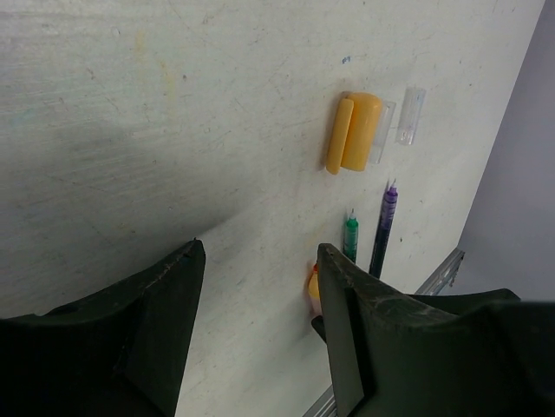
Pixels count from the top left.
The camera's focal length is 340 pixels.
Need the farther of the surface at 79,26 and the yellow-orange cap at 355,130 from the camera. Tell me briefly. -> the yellow-orange cap at 355,130
Depth to the surface at 102,39, please. Tell me briefly. -> 9 cm from the camera.
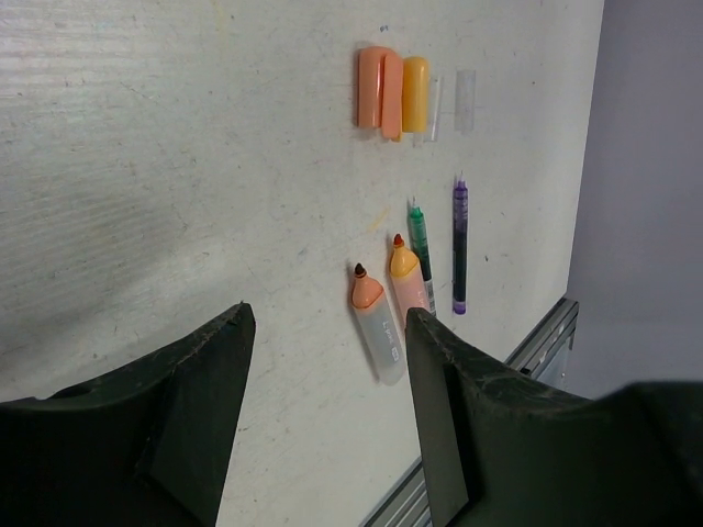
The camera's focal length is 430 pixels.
Need the farther of the dark thin pen at 459,247 and the yellow-orange cap at 415,96 from the camera. Tell me briefly. -> the dark thin pen
Depth to the green thin pen at 421,250, please. Tell me briefly. -> 30 cm from the camera.
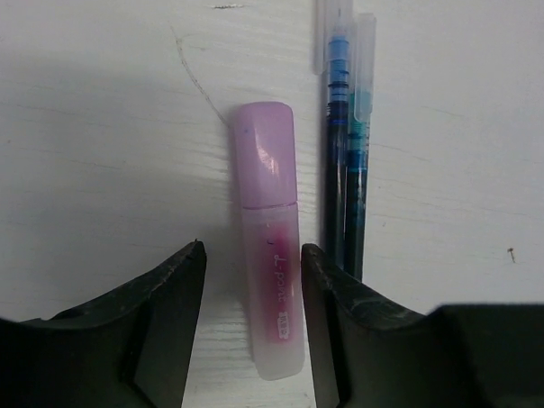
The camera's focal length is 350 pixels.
Need the farther of the surface at 345,285 and the surface at 1,262 from the camera. Tell me briefly. -> the surface at 1,262
Depth to the pink marker at 276,297, please. Tell me briefly. -> 15 cm from the camera.
